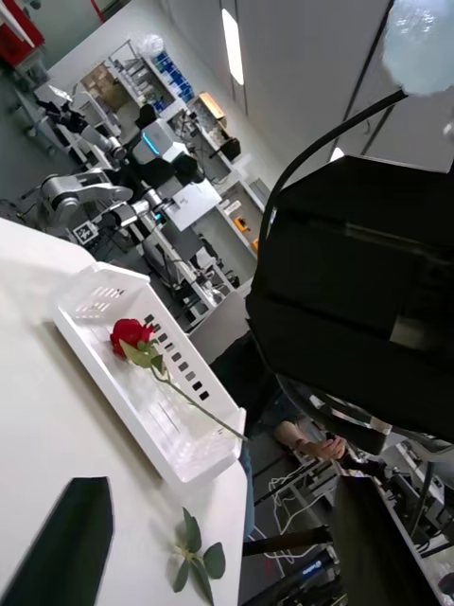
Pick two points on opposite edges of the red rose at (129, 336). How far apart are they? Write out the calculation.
Physical size ≈ 7.0 cm
Edge pixels: (119, 355), (138, 321)
Apparent size = sqrt((138 - 119)^2 + (355 - 321)^2) = 39 px
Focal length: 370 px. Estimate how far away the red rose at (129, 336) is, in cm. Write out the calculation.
Distance from the camera = focal length * physical size / apparent size = 370 * 7.0 / 39 = 66.4 cm
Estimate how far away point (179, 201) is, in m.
2.910
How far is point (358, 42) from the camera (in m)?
2.893
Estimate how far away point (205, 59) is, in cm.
597.0
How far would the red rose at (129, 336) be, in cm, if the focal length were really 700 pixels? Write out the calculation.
Distance from the camera = focal length * physical size / apparent size = 700 * 7.0 / 39 = 125.6 cm
